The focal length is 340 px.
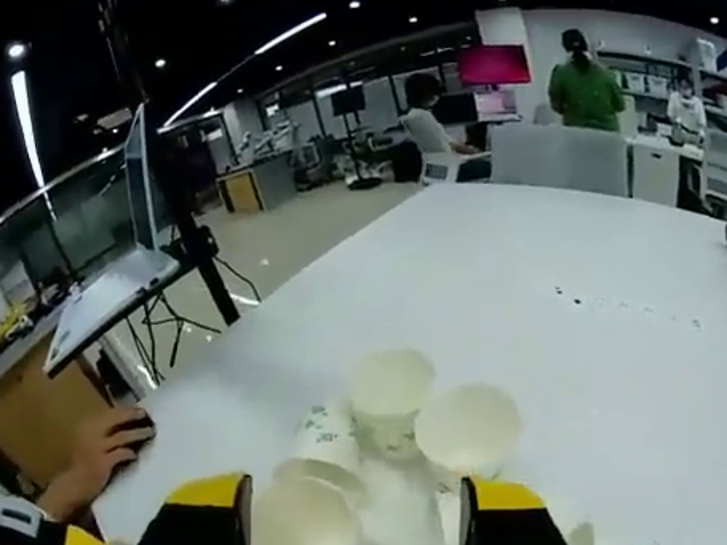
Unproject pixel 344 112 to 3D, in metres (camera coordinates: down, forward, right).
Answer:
(-1.892, 3.637, -0.209)

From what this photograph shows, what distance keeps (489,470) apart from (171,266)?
46.3 cm

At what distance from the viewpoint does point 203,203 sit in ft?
16.211

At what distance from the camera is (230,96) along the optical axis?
4757 millimetres

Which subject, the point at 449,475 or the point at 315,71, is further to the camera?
the point at 315,71

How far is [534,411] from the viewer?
27.6cm

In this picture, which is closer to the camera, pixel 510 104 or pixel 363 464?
pixel 363 464

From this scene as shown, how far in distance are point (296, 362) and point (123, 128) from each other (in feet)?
18.056

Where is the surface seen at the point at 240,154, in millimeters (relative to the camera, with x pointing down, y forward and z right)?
(-1822, 4599, -1809)

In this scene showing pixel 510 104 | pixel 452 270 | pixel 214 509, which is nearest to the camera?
pixel 214 509

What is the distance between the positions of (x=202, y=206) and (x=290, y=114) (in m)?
2.070

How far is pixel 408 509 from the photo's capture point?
222 mm

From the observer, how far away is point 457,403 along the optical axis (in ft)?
0.711

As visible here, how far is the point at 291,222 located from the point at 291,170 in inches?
55.21

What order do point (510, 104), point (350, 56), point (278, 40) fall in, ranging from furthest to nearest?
point (350, 56)
point (278, 40)
point (510, 104)

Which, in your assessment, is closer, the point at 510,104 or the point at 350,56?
the point at 510,104

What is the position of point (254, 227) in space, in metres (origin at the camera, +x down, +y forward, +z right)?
(-0.550, 3.812, -1.272)

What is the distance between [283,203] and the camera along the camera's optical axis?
4478 mm

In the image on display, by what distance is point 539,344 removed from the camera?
355mm

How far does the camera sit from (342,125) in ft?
16.073

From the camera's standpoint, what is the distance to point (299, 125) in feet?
16.373

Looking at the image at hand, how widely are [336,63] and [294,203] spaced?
97.88 inches

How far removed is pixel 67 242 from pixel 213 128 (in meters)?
2.898
